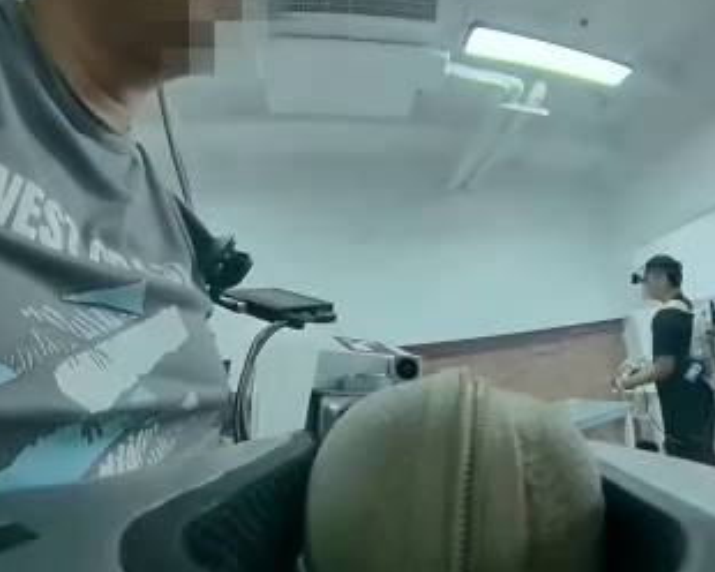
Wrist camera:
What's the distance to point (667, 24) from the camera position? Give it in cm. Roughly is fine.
166 centimetres
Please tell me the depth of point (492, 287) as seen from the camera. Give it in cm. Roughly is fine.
306 centimetres
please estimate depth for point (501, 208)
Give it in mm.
3212 millimetres
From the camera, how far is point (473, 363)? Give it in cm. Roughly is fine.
295 centimetres
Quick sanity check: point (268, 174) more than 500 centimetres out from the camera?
no
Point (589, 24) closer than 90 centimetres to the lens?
no
